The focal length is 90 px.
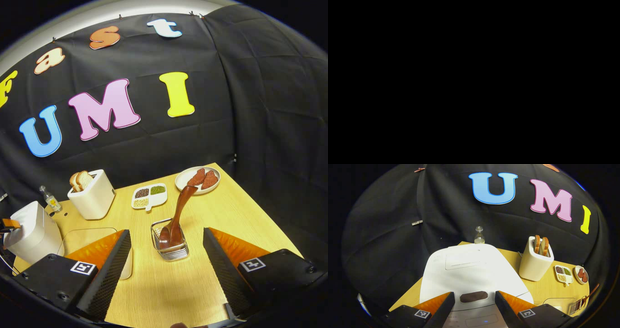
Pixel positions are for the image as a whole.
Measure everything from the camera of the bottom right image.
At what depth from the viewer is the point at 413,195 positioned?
53.2cm

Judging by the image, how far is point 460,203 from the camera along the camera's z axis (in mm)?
584

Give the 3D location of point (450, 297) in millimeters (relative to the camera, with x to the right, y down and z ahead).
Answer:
(-38, 96, 120)

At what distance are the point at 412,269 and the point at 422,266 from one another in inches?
5.13

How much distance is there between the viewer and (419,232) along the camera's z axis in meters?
0.73

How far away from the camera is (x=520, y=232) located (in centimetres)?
56.1

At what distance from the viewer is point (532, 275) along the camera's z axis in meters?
0.32

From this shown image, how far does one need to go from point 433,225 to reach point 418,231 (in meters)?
0.16

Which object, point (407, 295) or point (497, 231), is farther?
point (497, 231)

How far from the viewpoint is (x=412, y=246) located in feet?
2.27

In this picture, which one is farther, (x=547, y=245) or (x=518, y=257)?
(x=518, y=257)

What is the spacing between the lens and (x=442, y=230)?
760 millimetres

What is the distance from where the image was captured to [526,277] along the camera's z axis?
343 mm

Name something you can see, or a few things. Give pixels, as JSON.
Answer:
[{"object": "white rice cooker", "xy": [472, 273]}, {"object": "holder", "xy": [578, 306]}, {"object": "dark button", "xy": [473, 296]}]

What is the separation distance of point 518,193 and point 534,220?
9.06 inches

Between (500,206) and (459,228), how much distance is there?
1.167ft

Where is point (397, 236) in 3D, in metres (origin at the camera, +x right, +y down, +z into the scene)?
(-0.637, -0.110, 0.539)
